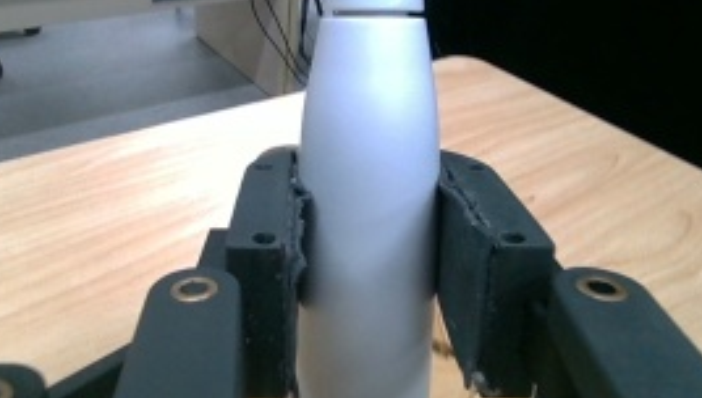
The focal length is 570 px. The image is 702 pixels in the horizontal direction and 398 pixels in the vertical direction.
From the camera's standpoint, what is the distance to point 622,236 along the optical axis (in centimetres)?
33.7

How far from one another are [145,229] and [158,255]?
0.86 inches

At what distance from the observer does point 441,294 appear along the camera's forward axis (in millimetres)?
95

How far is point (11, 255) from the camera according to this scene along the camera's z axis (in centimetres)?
26.5

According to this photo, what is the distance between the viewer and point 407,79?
8.8cm

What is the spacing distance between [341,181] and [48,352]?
196 mm

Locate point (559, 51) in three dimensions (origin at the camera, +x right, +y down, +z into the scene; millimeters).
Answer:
(418, -300, 1166)

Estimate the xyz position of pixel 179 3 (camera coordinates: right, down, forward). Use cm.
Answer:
(-40.3, -45.8, 128.4)

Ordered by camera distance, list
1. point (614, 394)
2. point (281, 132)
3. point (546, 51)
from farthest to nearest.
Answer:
point (546, 51) > point (281, 132) > point (614, 394)

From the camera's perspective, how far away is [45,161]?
1.073ft

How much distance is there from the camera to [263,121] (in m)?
0.395

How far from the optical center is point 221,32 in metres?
1.710

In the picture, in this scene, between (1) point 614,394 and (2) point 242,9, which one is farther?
(2) point 242,9

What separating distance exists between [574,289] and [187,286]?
4.7cm

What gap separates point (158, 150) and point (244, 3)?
1.316 metres

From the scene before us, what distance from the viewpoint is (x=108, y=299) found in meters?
0.252

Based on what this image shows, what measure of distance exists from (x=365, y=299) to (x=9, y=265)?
237 mm

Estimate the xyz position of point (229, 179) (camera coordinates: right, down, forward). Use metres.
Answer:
(-0.073, -0.012, 0.336)

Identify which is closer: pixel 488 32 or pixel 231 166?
pixel 231 166

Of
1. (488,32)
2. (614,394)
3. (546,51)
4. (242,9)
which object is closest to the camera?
(614,394)

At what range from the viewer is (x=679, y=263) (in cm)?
32.3
